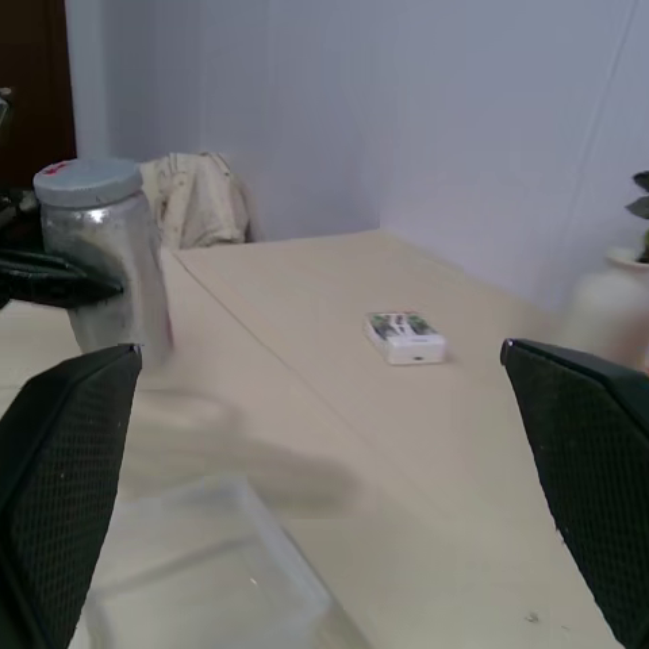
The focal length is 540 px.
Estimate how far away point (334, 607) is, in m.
0.289
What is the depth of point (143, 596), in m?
0.287
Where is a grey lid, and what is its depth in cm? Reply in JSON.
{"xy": [72, 183], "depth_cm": 23.7}
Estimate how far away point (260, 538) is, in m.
0.323
